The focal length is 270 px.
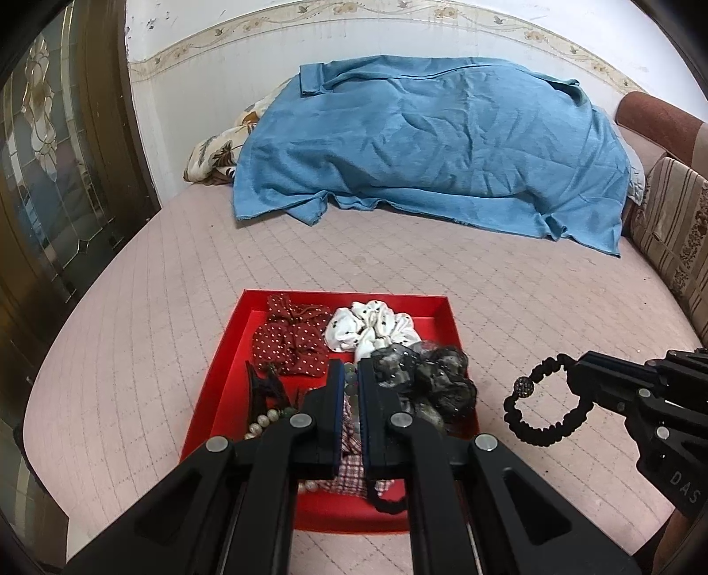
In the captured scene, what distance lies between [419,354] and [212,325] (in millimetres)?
244

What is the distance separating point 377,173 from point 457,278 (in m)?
0.27

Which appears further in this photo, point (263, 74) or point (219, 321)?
point (263, 74)

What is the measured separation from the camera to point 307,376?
0.816 ft

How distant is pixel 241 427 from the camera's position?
0.21 metres

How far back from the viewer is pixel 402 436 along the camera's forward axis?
0.07m

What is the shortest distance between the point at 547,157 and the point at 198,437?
72.1cm

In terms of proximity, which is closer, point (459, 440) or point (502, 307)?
point (459, 440)

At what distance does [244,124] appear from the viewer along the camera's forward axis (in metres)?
0.59

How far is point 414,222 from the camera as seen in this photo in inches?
19.08

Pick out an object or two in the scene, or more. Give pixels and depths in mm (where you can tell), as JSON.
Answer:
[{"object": "black bracelet", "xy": [527, 387]}, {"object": "blue blanket", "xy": [424, 146], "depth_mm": 450}, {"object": "pale green bead bracelet", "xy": [352, 385]}, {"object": "striped cushion", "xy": [673, 230]}, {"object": "red tray", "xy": [344, 299], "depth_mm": 296}]

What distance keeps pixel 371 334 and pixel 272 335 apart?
0.320 feet

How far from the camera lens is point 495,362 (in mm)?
267

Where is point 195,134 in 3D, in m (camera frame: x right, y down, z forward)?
(-0.583, -0.610, 0.762)

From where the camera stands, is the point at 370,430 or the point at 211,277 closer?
the point at 370,430

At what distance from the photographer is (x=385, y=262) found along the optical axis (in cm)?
39.3

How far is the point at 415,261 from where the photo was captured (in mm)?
396

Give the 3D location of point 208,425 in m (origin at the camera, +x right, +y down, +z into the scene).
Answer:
(-0.128, 0.116, 0.200)
